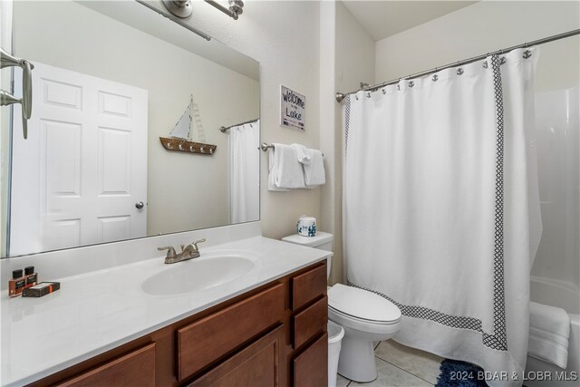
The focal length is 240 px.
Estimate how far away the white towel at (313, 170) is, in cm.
170.4
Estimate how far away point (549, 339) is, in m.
1.254
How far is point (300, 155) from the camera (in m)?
1.606
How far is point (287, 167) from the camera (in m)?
1.511
